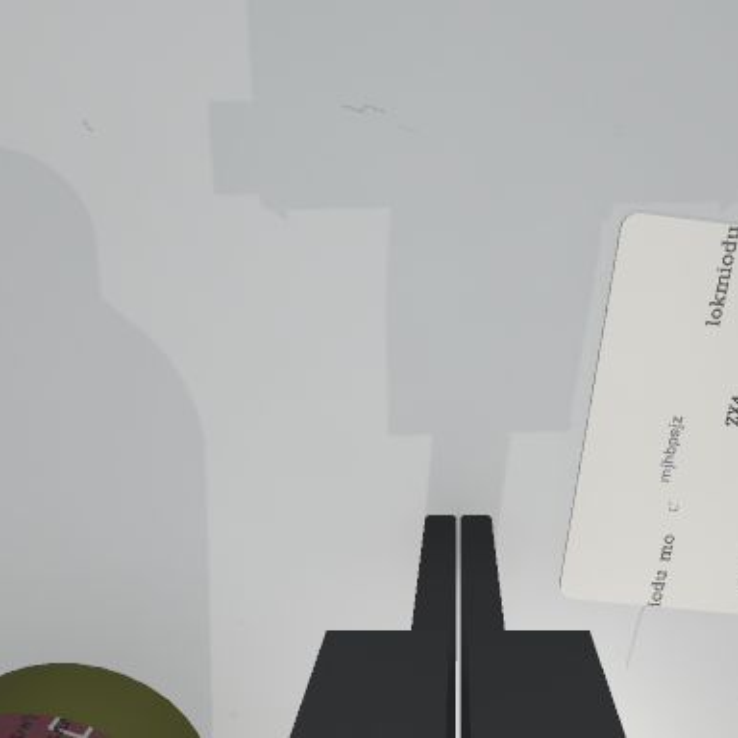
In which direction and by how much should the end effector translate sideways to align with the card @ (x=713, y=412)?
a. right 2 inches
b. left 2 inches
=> a. right 2 inches
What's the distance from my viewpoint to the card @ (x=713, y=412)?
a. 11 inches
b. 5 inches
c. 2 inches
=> b. 5 inches
